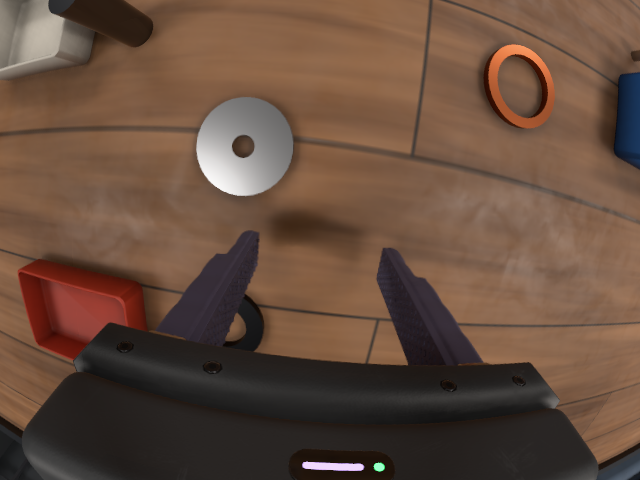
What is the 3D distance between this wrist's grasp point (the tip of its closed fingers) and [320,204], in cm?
3.9

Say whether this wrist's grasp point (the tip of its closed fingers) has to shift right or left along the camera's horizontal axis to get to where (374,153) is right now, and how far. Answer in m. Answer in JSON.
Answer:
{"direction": "right", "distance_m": 0.038}

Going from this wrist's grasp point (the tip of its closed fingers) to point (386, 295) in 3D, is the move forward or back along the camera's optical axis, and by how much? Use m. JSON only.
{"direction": "back", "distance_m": 0.026}

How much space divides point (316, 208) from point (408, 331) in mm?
116

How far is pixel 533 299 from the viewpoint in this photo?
0.817 feet

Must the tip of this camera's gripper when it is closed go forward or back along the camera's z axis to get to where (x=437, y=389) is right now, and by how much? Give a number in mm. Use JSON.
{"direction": "back", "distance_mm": 139}

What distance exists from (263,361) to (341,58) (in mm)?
198

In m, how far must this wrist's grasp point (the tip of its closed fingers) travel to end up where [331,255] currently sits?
0.03

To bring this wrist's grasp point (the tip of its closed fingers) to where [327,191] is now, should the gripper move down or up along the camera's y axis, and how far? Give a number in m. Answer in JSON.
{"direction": "up", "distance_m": 0.045}

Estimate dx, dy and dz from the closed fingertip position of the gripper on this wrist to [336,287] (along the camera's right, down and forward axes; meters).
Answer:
(0.013, 0.026, 0.033)

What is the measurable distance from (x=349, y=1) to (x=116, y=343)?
23.8cm

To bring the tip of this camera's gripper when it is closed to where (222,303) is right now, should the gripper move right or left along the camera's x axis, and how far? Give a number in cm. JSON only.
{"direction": "left", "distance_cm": 3.9}

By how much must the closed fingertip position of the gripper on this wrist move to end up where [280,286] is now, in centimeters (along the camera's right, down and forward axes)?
(-3.0, 2.5, 3.2)

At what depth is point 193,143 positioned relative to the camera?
0.682ft

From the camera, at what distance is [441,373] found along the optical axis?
0.07 metres

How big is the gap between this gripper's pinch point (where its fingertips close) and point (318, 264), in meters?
0.03

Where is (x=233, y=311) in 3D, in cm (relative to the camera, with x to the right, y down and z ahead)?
(-4.0, 3.3, 14.0)

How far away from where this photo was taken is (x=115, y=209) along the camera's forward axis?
22.0 centimetres

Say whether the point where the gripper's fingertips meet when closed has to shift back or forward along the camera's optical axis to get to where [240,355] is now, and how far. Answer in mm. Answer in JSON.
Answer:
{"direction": "back", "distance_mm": 135}

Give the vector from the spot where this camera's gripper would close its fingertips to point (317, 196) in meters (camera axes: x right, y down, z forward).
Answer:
(-0.001, -0.041, 0.012)
